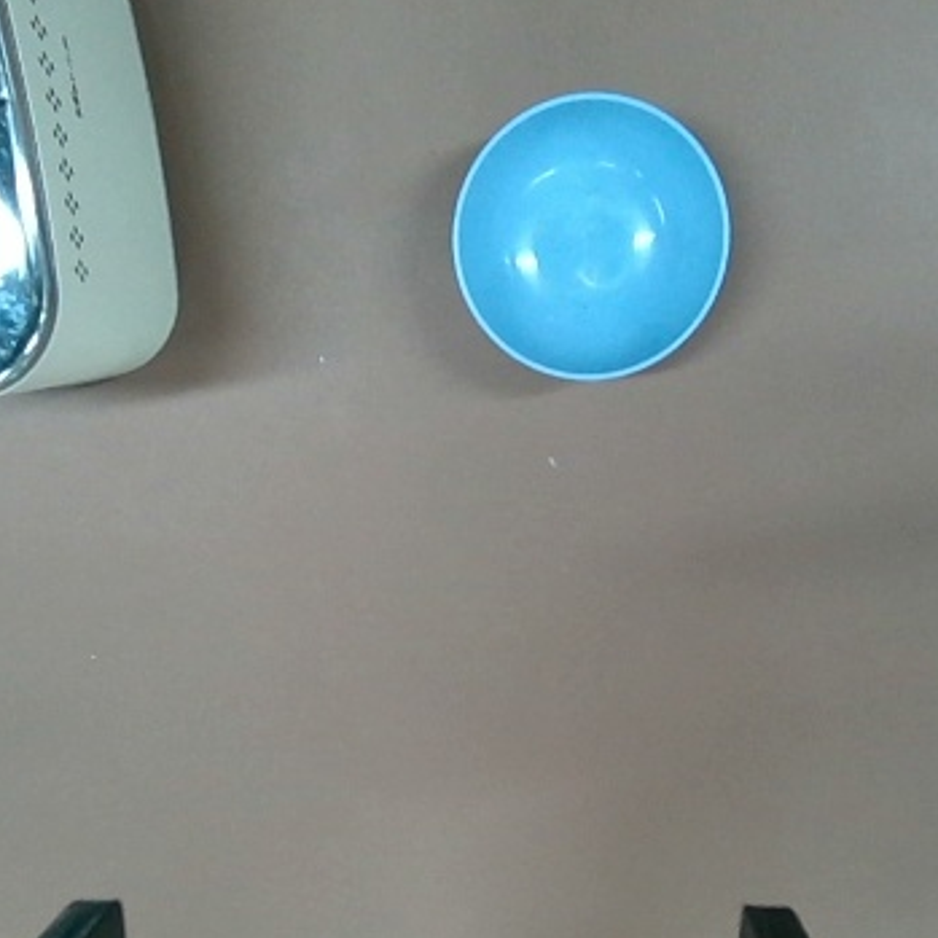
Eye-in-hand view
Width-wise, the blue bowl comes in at five inches.
